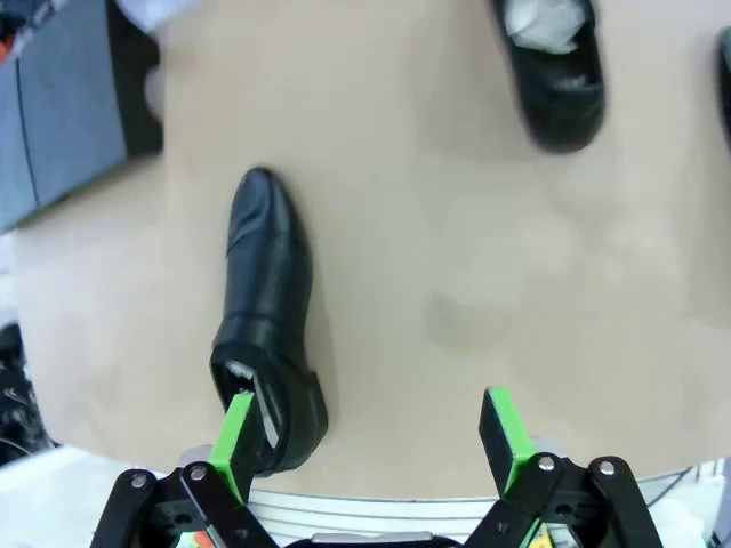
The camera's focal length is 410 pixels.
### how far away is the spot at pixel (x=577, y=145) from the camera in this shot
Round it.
approximately 28 cm

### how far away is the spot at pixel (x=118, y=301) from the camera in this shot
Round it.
approximately 48 cm

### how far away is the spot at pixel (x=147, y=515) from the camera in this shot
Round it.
approximately 8 cm

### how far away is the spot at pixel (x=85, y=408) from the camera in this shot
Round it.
approximately 53 cm

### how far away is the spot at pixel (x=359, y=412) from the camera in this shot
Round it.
approximately 38 cm

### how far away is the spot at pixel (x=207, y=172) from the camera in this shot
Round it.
approximately 41 cm

